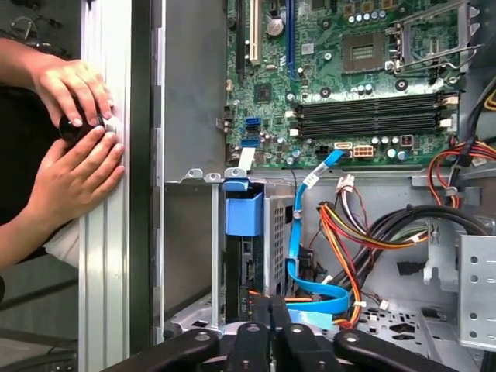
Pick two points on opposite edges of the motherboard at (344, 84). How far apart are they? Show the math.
Physical size ≈ 24.1 cm
Endpoints: (226, 84), (461, 84)
Apparent size = 461 − 226 = 235 px
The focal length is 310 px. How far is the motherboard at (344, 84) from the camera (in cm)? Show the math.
Distance = focal length × physical size ÷ apparent size = 310 × 24.1 ÷ 235 = 31.8 cm
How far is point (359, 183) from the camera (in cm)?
32.6
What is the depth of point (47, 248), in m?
0.806
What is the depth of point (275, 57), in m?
0.350
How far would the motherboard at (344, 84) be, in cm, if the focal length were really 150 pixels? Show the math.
Distance = focal length × physical size ÷ apparent size = 150 × 24.1 ÷ 235 = 15.4 cm
